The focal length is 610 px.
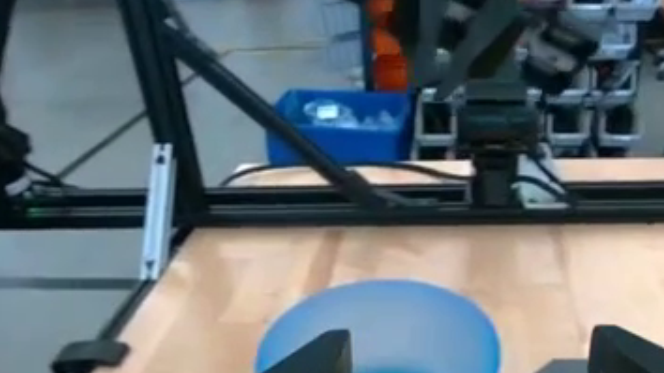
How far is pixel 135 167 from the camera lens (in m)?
3.182

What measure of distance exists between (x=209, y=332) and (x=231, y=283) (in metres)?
0.080

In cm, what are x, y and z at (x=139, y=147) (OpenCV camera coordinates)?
(-101.0, -19.9, 341.9)

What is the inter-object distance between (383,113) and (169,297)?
80.94 inches

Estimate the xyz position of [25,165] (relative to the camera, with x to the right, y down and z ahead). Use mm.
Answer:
(-372, -22, 798)

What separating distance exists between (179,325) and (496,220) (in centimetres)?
36.0

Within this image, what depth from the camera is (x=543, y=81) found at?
0.423 m

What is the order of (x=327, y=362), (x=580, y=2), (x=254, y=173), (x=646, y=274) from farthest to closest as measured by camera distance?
(x=580, y=2) > (x=254, y=173) > (x=646, y=274) > (x=327, y=362)

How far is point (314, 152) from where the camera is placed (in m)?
0.692

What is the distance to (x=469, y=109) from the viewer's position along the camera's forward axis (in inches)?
25.23

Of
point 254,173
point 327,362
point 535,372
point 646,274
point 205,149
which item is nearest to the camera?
point 327,362

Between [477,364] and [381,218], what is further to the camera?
[381,218]

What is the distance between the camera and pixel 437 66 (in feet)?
1.203

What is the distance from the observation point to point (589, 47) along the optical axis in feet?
1.283

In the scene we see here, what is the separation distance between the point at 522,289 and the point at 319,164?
266 millimetres

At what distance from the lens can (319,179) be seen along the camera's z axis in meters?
0.804

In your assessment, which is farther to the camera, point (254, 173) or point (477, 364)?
point (254, 173)

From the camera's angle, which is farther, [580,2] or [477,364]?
[580,2]

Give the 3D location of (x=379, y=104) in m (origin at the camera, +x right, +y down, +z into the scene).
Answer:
(0.211, -0.345, 2.607)

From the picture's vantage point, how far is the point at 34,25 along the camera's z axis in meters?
5.983

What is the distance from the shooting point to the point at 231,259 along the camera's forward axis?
0.679m

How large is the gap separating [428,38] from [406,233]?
352 millimetres

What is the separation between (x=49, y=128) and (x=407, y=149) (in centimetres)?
235.1
